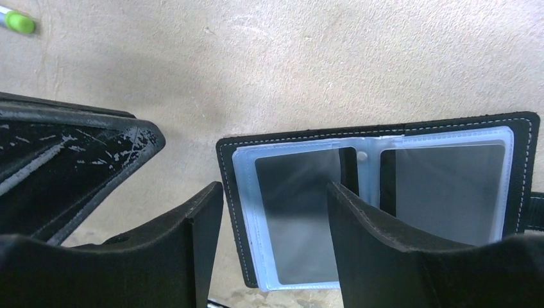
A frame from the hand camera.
[request] how far sideways is the green cap from the tool tip
Answer in cm. Round it.
[reply] Seen from the wrist camera, the green cap is offset from the fingertips by 14cm to the left.
[request] how far sideways is the card holder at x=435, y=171 from the tool tip
Answer in cm. Round it.
[reply] Seen from the wrist camera, the card holder is offset from the fingertips by 8cm to the right.
[request] How much reach is still needed along the approach axis to get level with the green cap, in cm? Round it.
[reply] Only counting the approach direction, the green cap is forward of the fingertip plane by 7cm.
